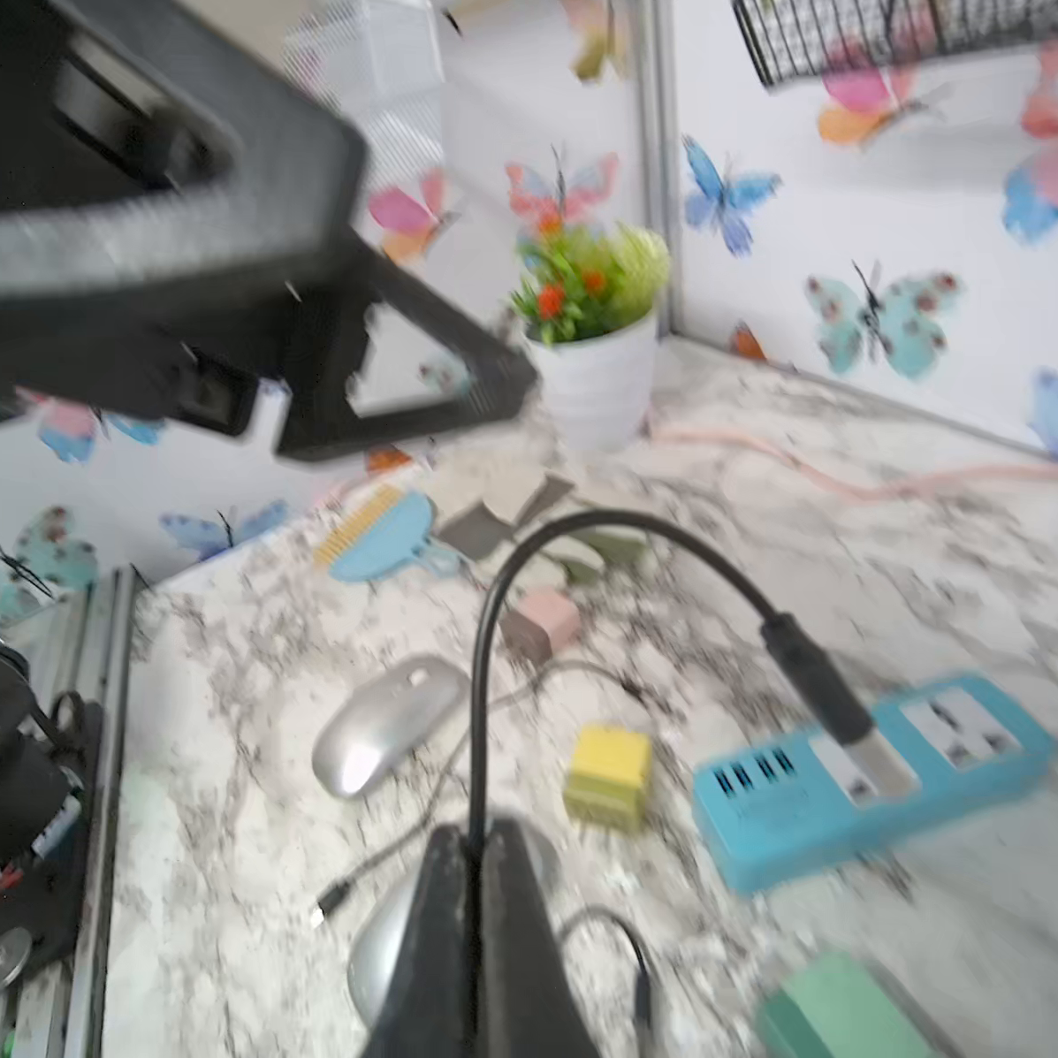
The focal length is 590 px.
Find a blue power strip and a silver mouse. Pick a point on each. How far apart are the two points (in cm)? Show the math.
Blue power strip: at (793, 812), depth ≈ 27.5 cm
Silver mouse: at (398, 710), depth ≈ 39.1 cm
Offset in the image plane ≈ 19.5 cm
Depth offset = 39.1 - 27.5 = 11.6 cm
Distance = sqrt(offset in the image plane^2 + depth offset^2) = sqrt(19.5^2 + 11.6^2) = 22.7 cm
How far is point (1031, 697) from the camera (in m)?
0.314
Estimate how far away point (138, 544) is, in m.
0.673
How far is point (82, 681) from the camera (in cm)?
53.6
